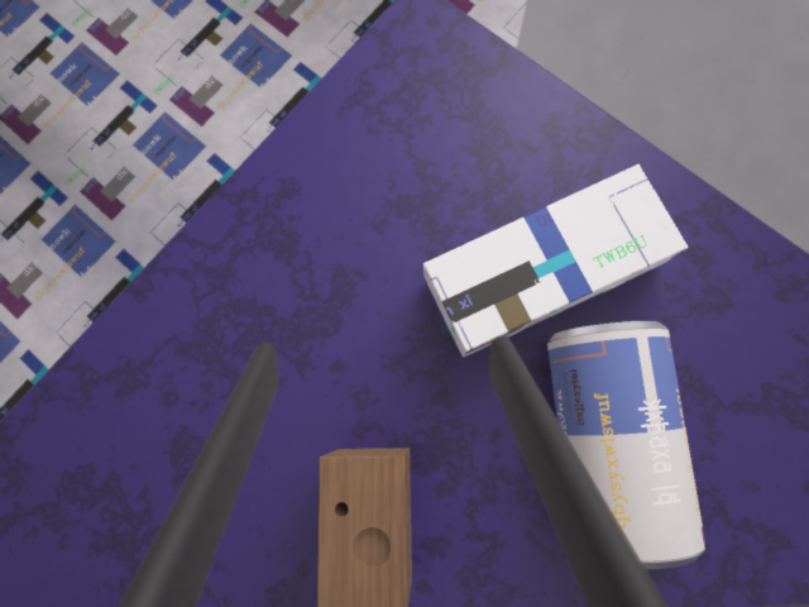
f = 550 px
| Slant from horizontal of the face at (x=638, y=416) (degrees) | 0° |
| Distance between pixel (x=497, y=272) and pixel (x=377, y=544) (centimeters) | 16 cm |
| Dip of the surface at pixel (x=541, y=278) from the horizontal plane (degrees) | 0° |
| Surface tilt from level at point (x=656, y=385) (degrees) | 22° |
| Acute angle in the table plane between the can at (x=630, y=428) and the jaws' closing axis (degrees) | 87° |
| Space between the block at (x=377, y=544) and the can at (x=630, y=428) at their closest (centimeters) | 9 cm |
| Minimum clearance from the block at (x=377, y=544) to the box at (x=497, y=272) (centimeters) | 7 cm |
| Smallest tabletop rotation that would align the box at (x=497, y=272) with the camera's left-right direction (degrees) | 25° |
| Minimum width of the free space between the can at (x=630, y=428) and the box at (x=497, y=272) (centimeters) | 1 cm |
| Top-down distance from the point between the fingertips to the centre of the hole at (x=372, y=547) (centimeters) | 8 cm |
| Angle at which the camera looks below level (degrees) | 79° |
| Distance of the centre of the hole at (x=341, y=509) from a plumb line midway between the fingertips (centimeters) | 7 cm |
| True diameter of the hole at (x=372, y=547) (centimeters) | 2 cm |
